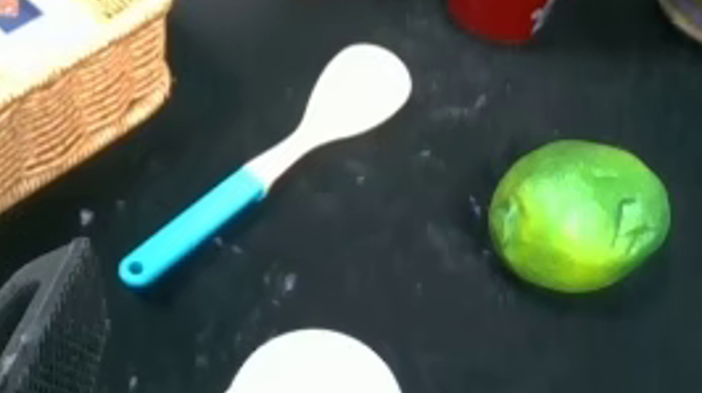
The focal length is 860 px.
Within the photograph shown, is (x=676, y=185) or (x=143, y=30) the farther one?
(x=676, y=185)

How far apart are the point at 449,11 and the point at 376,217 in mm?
143

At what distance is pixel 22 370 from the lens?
0.090 m

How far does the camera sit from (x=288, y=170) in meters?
0.399

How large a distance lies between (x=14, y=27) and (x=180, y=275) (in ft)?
0.436

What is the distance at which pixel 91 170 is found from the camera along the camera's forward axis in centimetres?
37.8

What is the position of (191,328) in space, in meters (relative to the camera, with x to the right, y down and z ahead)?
(-0.065, 0.054, 0.345)

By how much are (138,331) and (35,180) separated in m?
0.081

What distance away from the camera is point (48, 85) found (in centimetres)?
33.1

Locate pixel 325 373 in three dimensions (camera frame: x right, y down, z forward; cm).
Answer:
(-0.6, 3.9, 18.7)

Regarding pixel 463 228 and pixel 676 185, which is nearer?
pixel 463 228

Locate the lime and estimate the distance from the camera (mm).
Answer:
[579, 217], 352 mm

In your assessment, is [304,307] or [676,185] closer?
[304,307]

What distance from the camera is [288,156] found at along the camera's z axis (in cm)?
39.8

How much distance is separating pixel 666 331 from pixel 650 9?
21.3 centimetres

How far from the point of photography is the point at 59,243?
0.356 metres

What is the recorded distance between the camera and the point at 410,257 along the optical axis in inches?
15.19

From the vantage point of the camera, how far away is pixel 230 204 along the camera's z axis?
36.8 centimetres
